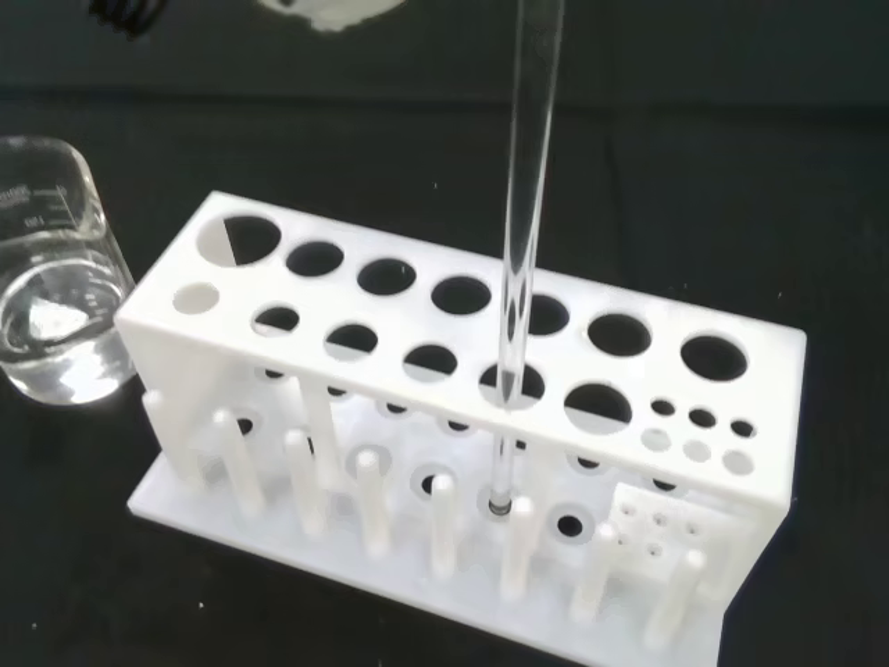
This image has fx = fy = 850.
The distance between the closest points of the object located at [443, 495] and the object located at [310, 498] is 4.4 cm.
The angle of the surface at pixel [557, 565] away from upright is 88 degrees.
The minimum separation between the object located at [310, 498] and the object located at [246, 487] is 1.8 cm.
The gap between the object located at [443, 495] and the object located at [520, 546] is 1.7 cm.
